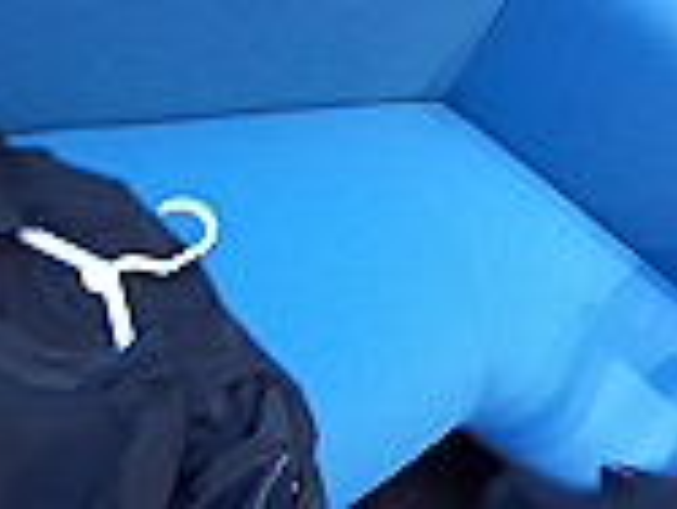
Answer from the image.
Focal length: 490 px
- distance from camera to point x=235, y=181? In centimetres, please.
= 57.9
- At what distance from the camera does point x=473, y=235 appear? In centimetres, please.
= 70.8
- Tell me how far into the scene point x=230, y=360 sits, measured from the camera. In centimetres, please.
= 41.5
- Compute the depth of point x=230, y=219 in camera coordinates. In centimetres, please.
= 54.3
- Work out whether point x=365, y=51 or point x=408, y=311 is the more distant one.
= point x=365, y=51
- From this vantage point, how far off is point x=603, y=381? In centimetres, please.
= 65.8
